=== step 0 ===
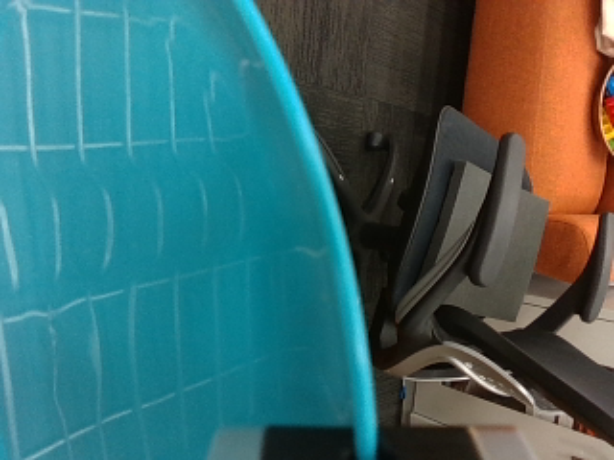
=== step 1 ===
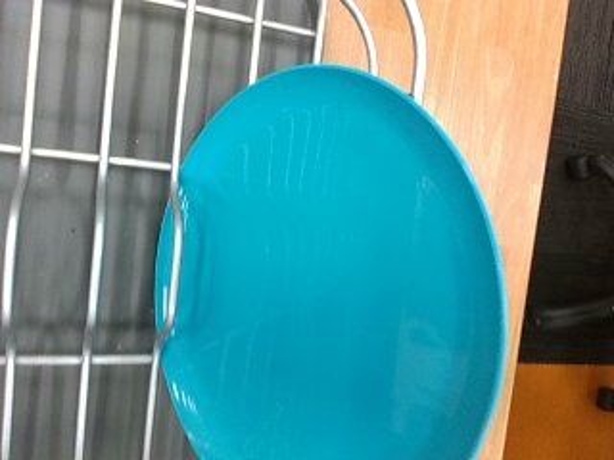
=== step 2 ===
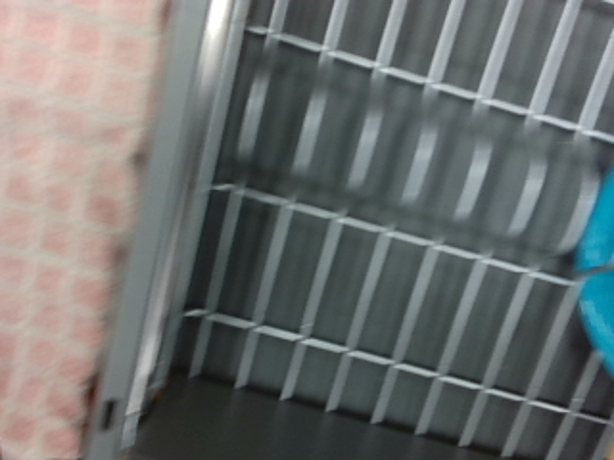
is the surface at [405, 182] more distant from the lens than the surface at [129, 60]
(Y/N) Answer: Y
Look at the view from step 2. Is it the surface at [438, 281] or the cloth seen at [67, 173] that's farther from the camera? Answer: surface at [438, 281]
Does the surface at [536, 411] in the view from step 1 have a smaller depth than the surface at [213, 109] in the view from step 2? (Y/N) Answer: N
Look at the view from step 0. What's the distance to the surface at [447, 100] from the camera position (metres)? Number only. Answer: 2.0
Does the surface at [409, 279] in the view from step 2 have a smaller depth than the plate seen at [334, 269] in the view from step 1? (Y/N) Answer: N
